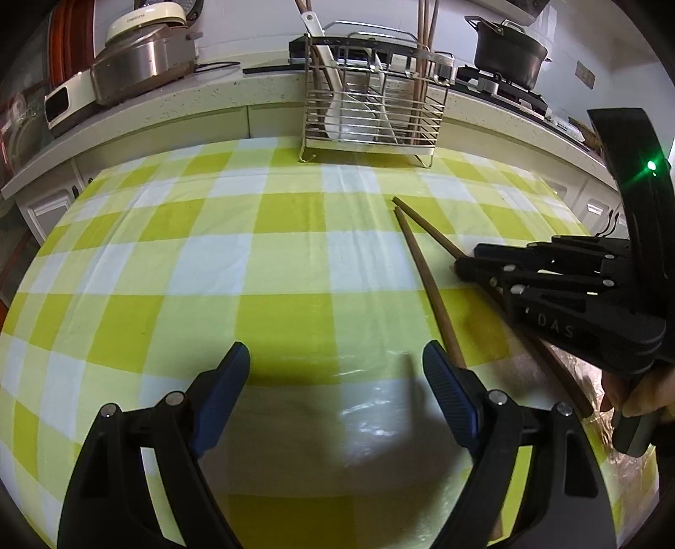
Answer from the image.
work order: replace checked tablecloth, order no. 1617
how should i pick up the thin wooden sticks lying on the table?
pinch gently around the middle

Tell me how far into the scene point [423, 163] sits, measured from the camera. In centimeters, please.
29.0 centimeters.

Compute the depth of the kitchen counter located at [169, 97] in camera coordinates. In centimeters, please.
Close to 23.2 centimeters.

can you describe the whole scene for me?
it's a kitchen with a table covered in a yellow-green and white checked cloth, with a couple of thin wooden sticks lying on it. behind it is a light counter with a wire utensil holder, some appliances and a pot on a stove. a black gripper held in someone's hand reaches in from the right, and another gripper's jaws are at the bottom.

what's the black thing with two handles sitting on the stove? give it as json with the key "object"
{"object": "cooking pot"}

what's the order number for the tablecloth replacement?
1617

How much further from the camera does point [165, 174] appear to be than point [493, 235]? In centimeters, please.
Around 4.3 centimeters deeper.

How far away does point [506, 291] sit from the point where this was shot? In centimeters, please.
Maybe 11.2 centimeters.

